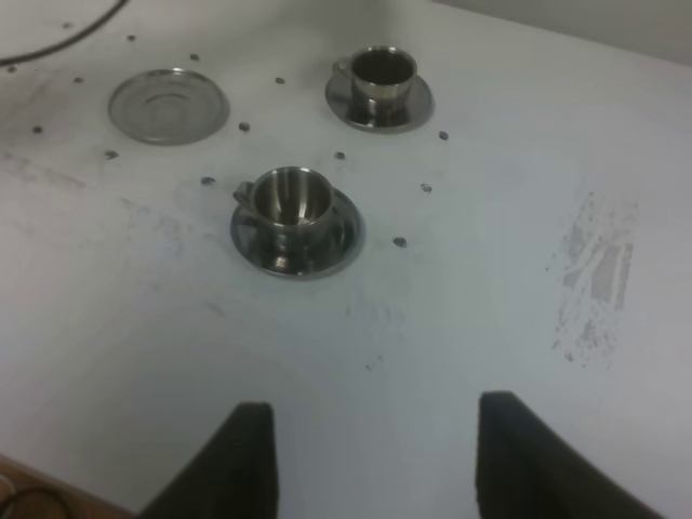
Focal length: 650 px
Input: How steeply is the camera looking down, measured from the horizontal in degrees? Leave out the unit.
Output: 49
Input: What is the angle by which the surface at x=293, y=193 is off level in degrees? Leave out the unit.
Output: 50
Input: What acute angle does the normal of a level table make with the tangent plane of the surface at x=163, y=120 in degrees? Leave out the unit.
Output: 89
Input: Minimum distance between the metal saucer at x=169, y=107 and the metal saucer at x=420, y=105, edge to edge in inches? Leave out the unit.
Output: 3
